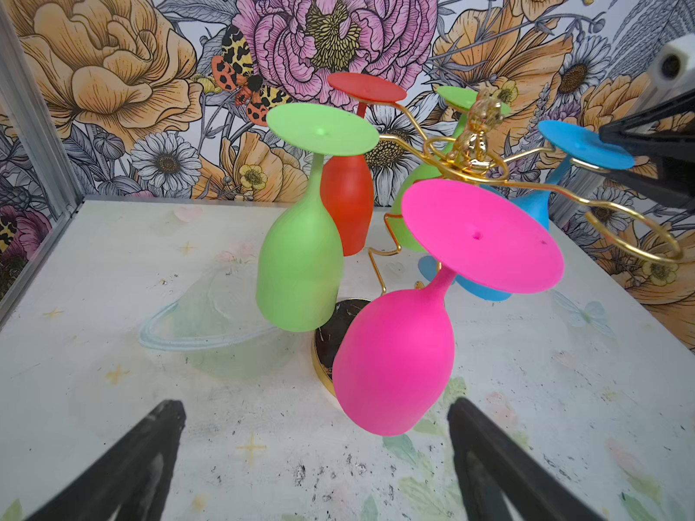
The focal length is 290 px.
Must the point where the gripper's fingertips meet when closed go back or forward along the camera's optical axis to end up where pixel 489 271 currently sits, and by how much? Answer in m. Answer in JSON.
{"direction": "forward", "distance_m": 0.035}

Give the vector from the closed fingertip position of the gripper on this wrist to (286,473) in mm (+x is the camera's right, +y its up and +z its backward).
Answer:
(-56, -167, -224)

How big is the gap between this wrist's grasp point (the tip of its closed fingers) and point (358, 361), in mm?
120

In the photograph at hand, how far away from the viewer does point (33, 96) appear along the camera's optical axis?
406mm

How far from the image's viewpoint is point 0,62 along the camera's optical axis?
0.36m

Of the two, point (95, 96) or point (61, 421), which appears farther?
point (95, 96)

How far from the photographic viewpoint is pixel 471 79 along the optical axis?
0.59m

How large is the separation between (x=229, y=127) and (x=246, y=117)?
41 mm

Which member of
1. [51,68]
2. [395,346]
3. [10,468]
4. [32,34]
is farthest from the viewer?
[51,68]

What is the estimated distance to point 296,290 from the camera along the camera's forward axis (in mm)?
243

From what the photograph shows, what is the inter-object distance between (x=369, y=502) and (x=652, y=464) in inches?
15.37

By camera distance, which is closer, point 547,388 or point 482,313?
point 547,388

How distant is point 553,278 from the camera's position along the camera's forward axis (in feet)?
0.44

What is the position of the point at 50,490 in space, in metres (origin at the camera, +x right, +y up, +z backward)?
(-0.282, -0.205, -0.256)

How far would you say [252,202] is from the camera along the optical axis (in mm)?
645

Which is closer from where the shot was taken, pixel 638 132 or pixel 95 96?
pixel 638 132

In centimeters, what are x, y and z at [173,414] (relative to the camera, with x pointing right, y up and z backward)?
(-5.2, -4.3, -8.3)

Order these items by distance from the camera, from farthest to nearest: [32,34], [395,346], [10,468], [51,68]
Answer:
1. [51,68]
2. [32,34]
3. [10,468]
4. [395,346]

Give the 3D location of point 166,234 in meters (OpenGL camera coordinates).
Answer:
(-0.331, 0.045, -0.499)

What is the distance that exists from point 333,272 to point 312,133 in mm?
109

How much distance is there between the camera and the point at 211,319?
1.353 feet

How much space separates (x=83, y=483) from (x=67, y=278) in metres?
0.50

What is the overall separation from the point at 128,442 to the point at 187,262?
459mm

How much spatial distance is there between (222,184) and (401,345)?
0.56m

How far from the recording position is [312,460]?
0.33 meters

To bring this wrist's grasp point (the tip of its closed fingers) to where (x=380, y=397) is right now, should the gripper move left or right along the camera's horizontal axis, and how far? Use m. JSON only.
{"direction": "right", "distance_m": 0.032}

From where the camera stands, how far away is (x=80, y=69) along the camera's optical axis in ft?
1.36
